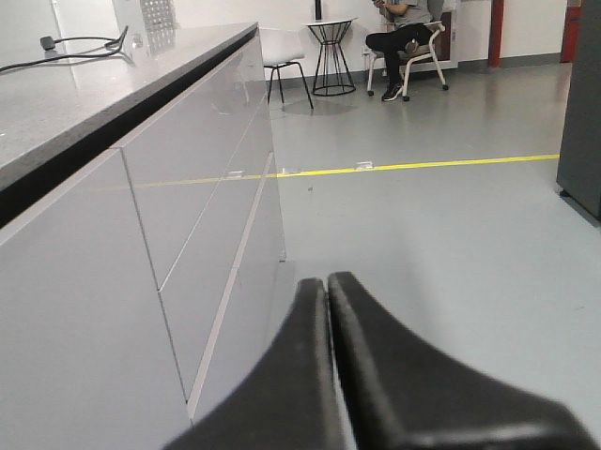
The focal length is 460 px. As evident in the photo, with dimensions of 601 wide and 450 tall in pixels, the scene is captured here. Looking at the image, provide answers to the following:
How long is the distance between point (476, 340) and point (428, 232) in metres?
0.653

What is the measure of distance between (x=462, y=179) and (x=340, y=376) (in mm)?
2462

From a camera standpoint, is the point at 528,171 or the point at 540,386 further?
the point at 528,171

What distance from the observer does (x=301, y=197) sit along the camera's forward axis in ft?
7.933

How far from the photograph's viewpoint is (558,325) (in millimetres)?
1372

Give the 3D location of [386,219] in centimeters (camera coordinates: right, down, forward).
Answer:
(43.2, 7.6, 208.4)

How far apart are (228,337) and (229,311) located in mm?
49

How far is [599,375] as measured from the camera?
118.8 centimetres

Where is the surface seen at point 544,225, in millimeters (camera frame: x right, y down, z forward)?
(1028, 92, 1895)

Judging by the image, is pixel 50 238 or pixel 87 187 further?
pixel 87 187

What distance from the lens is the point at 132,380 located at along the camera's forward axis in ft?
1.635

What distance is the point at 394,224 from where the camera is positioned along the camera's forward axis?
203.9cm

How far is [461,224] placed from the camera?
77.78 inches

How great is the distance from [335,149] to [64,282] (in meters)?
2.728

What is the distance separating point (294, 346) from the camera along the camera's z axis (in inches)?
3.15

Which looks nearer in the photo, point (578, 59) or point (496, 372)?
point (496, 372)

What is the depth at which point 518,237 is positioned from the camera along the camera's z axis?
183.4cm
